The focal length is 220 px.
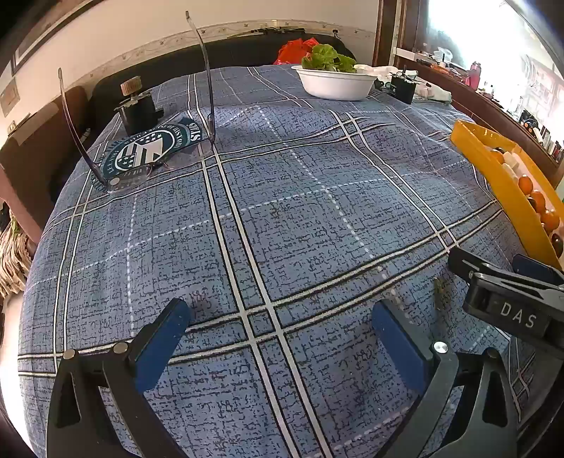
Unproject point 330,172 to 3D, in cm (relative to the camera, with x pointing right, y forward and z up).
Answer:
(4.4, 18.2, 5.7)

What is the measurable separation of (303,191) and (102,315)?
177mm

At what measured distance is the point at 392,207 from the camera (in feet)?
0.52

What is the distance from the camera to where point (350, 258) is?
0.13 meters

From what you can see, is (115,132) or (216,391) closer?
(216,391)

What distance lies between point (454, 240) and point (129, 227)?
0.27 m

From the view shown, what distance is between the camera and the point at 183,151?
0.21 m

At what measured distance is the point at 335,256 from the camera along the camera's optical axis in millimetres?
133

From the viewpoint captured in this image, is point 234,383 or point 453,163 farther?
point 453,163

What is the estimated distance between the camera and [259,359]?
9.7 centimetres

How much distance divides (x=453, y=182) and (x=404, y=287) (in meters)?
0.17

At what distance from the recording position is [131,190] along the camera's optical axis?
0.565 feet

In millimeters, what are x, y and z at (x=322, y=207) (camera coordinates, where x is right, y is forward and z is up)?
(30, 157, 22)

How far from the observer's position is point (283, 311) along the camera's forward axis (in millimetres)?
113

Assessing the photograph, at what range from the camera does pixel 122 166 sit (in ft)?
0.65

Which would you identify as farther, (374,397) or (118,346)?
(374,397)

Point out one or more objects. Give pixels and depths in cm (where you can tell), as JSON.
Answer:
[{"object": "black jar", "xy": [138, 113], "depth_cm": 23.1}, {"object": "crested pouch", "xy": [148, 148], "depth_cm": 21.9}, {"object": "tray", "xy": [494, 176]}, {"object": "black container", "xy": [402, 88], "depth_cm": 32.3}, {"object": "blue checked cloth", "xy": [282, 211], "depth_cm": 15.4}]

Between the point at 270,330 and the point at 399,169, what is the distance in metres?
0.19
